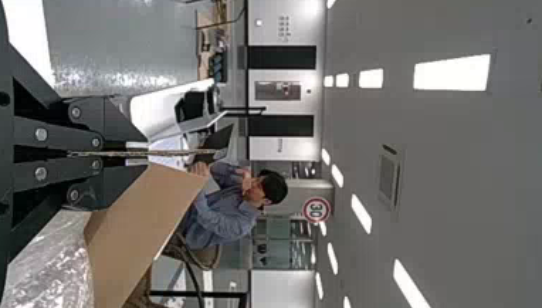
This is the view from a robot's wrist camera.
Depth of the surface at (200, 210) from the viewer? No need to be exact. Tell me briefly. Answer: Approximately 5 feet.
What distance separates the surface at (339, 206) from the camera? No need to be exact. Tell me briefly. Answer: Looks like 24 feet.
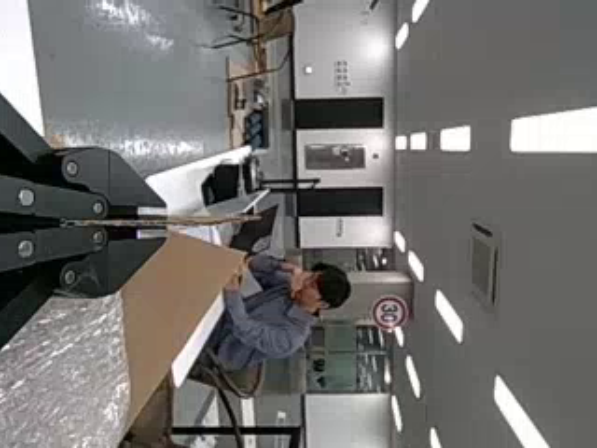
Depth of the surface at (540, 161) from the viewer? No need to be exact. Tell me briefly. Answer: Approximately 10 feet.
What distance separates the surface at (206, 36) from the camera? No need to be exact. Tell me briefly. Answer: Looks like 12 feet.
